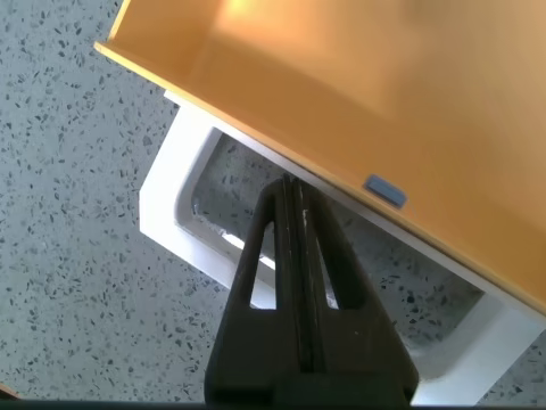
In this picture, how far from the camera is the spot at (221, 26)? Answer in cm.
15.8 centimeters

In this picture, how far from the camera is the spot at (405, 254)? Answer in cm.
16.4 centimeters

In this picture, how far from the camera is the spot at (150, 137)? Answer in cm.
17.4 centimeters

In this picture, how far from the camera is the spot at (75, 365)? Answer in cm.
19.9 centimeters

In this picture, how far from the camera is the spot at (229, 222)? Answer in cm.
17.4 centimeters

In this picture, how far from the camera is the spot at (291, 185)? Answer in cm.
11.6 centimeters

